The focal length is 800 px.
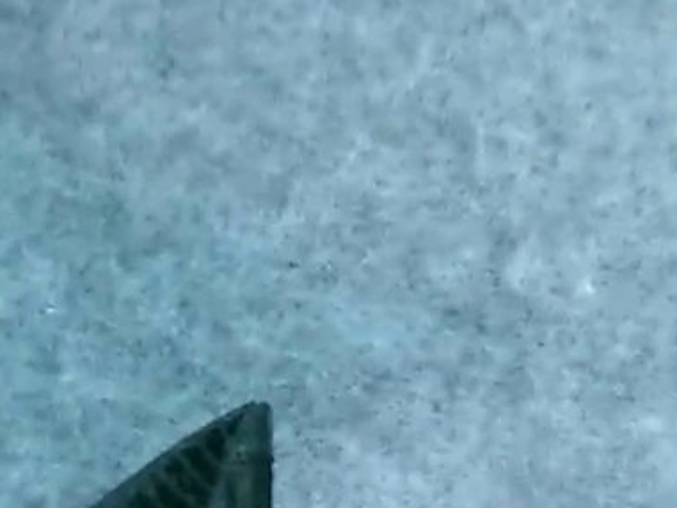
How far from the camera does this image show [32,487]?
0.13m

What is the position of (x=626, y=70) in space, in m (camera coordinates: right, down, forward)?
(0.050, -0.032, 0.140)

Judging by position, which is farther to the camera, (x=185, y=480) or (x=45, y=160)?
(x=45, y=160)

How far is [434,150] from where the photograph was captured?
136 mm

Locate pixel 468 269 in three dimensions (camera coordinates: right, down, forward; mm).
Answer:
(22, 3, 135)

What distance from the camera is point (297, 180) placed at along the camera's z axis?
0.438 ft

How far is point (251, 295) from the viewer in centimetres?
13.1

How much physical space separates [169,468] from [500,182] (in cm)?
7.1

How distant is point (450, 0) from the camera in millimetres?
138

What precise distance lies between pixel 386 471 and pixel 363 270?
0.03 m

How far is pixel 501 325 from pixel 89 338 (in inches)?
2.67

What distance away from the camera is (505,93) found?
0.452 ft

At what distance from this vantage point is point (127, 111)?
0.13m

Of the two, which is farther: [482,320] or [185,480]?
[482,320]

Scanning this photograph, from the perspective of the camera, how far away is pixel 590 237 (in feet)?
0.45

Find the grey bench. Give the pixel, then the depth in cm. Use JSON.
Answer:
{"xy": [494, 125], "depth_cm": 13.7}

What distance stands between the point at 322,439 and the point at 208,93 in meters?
0.06
